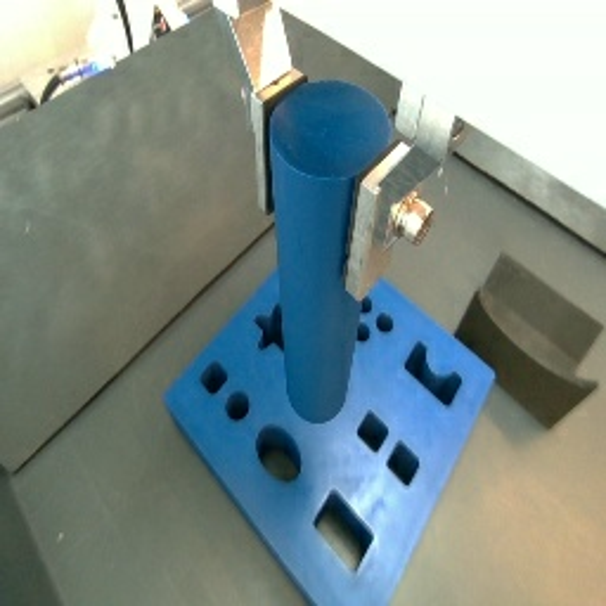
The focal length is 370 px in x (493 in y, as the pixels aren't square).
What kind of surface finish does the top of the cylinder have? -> Smooth and plain
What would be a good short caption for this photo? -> Gripper holding a blue cylinder over a shape board
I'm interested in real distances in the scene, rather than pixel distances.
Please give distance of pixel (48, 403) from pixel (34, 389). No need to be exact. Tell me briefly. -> My estimate is 17 millimeters.
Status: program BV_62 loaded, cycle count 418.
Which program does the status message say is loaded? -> BV_62
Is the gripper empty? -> No, it is holding a blue cylinder.
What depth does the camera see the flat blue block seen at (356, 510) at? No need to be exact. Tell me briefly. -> Depth: 304 millimeters.
